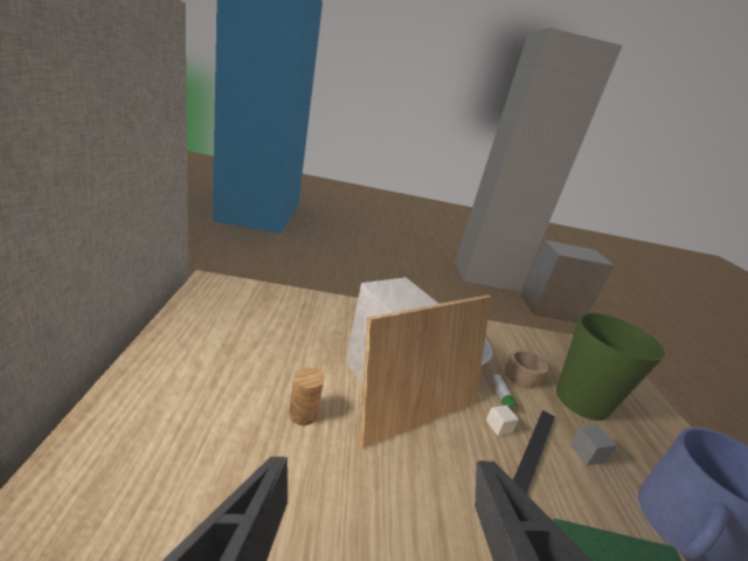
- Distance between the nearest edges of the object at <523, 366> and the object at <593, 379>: 0.6 inches
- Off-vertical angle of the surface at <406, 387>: 14°
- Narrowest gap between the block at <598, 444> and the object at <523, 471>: 0.9 inches
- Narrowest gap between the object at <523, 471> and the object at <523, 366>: 1.5 inches
